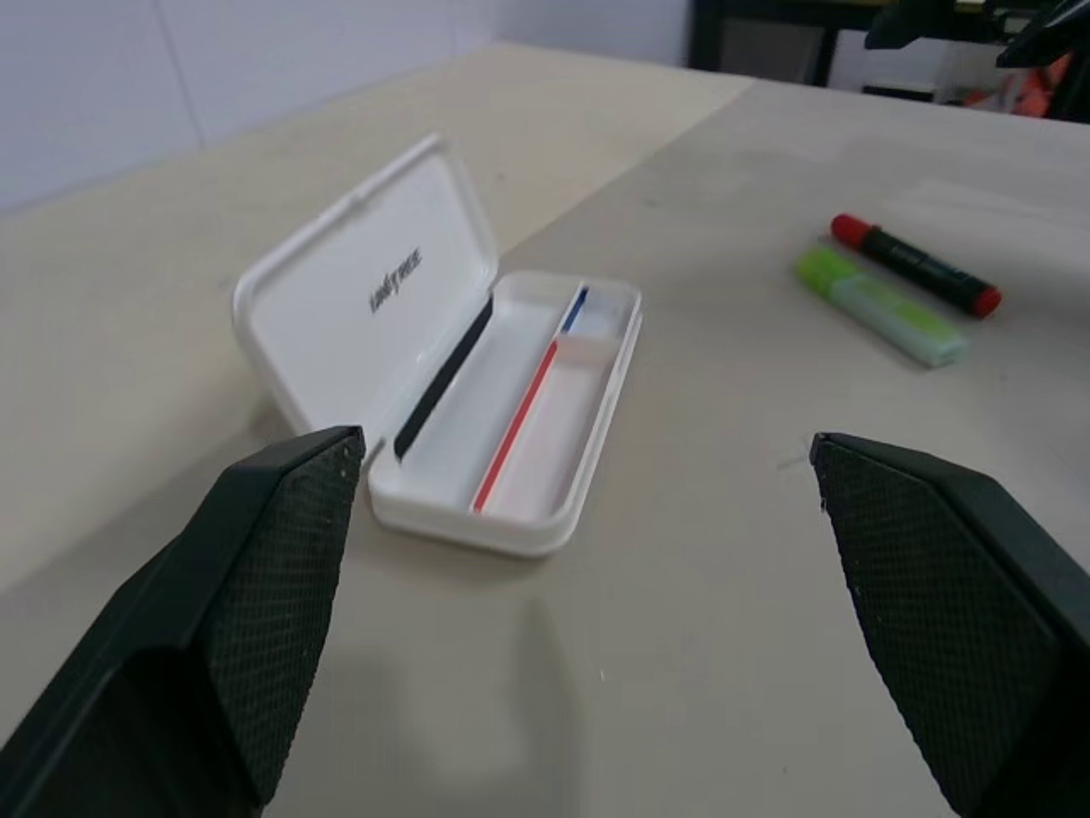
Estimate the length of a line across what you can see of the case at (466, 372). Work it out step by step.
Actual span: about 13.6 cm
Edges: (293, 237), (592, 471)
Span in pixels = sqrt((592 - 293)^2 + (471 - 237)^2) = 380 px
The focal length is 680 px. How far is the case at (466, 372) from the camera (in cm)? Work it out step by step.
Distance = focal length * actual span / span in pixels = 680 * 13.6 / 380 = 24.3 cm
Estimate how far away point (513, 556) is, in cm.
24.2
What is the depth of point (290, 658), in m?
0.075
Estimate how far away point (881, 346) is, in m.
0.344
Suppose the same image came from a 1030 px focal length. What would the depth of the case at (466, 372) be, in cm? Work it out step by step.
Distance = focal length * actual span / span in pixels = 1030 * 13.6 / 380 = 36.9 cm
